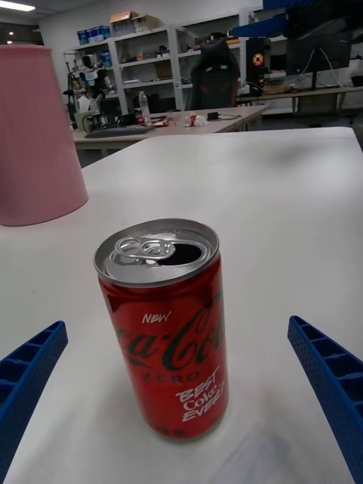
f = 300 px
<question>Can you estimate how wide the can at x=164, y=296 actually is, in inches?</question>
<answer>roughly 1.8 in</answer>
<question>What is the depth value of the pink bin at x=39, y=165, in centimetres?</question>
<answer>Approximately 41.2 cm.</answer>
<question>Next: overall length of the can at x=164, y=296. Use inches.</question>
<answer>Roughly 4.3 in at its longest.</answer>
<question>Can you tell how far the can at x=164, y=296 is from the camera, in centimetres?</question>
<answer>I'd estimate 10.6 cm.</answer>
